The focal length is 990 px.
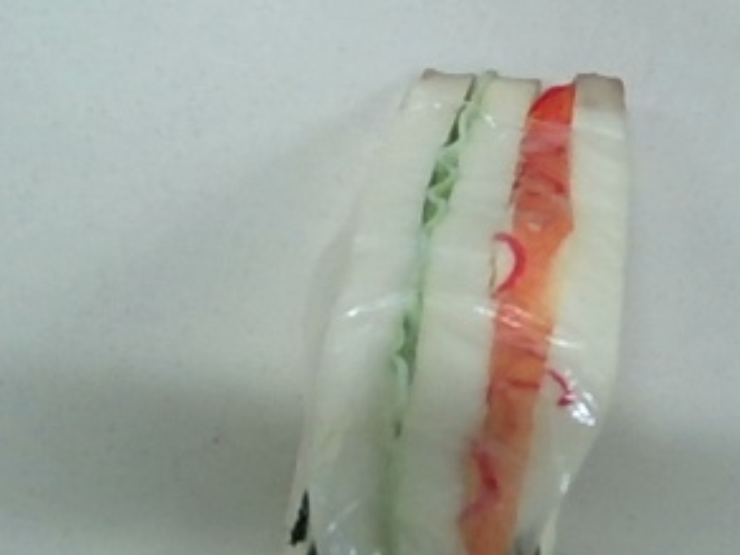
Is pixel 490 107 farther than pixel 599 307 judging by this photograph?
Yes

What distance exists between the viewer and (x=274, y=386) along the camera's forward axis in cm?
22.3

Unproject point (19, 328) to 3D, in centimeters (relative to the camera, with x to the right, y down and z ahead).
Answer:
(-7.3, 1.1, 22.0)

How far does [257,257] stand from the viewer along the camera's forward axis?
22.1cm

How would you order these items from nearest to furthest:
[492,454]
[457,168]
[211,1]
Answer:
[492,454], [457,168], [211,1]

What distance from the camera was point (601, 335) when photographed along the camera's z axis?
5.13 inches

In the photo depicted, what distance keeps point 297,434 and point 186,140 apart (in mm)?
69

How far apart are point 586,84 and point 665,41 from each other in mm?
42

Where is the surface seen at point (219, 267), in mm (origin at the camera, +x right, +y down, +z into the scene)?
(-32, -2, 221)

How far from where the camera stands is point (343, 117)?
0.22 meters

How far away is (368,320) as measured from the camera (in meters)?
0.13

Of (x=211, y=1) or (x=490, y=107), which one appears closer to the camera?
(x=490, y=107)

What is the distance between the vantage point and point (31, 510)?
0.727 ft

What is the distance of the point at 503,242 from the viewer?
13.7 centimetres

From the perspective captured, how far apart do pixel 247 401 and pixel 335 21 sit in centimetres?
8.6

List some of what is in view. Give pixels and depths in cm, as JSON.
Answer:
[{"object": "sandwich", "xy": [462, 371], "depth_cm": 12.7}]

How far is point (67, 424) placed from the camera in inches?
8.70
